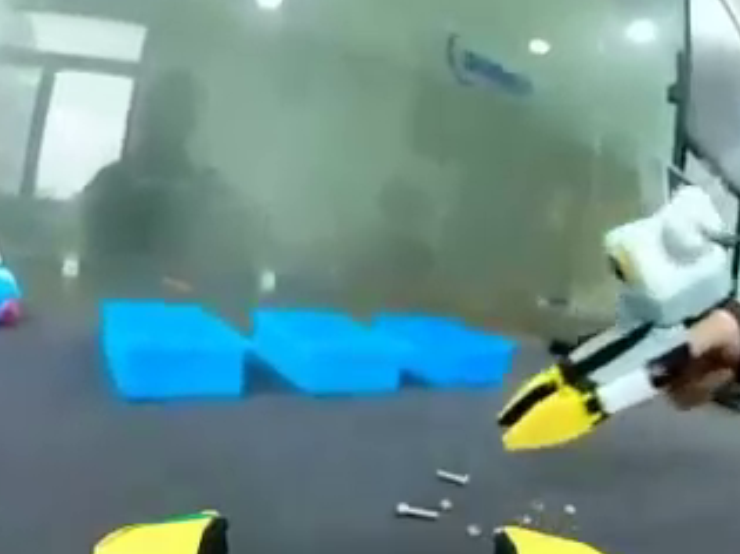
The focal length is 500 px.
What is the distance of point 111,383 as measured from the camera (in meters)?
0.410

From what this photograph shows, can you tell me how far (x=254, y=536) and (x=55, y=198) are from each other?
1.725ft

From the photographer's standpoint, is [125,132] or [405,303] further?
[405,303]

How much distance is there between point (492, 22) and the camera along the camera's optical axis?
916 mm

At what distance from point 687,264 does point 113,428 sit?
0.449 metres

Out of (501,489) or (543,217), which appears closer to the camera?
(501,489)

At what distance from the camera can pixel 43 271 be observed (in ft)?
1.817

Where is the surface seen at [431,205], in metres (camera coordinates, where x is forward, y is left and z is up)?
(0.860, -0.106, 0.126)

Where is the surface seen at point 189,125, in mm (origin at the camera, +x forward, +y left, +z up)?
(647, 252, 217)

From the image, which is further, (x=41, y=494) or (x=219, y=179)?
(x=219, y=179)

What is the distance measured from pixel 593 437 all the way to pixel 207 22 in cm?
75.7

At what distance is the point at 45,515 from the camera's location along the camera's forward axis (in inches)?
8.80

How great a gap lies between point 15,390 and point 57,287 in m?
0.255

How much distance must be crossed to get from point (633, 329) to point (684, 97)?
0.598 m

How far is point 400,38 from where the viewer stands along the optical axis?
814 mm

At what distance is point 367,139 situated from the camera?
0.790 metres

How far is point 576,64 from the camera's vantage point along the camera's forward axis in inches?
41.26

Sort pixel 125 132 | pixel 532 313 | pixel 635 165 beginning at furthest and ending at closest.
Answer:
pixel 635 165
pixel 532 313
pixel 125 132

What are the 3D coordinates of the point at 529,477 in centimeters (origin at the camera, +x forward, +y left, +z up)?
(38.2, -13.6, -16.8)

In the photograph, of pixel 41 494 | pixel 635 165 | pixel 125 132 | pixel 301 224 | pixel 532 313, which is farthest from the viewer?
pixel 635 165

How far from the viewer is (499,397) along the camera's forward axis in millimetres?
584

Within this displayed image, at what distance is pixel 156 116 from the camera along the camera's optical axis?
2.039 ft

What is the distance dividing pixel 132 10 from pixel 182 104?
17.3 cm
